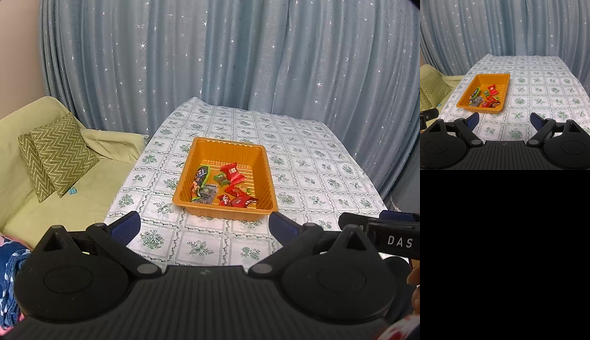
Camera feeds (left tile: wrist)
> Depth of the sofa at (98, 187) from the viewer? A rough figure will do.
94 cm.
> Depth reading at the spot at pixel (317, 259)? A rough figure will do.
6 cm.
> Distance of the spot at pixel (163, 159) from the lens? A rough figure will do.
60 cm.
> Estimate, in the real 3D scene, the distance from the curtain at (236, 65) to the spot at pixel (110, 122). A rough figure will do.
88 cm.
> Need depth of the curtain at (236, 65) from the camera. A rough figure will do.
95 cm.
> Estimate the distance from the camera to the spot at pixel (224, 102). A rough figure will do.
107 cm.
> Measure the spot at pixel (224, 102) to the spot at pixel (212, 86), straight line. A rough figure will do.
12 cm.
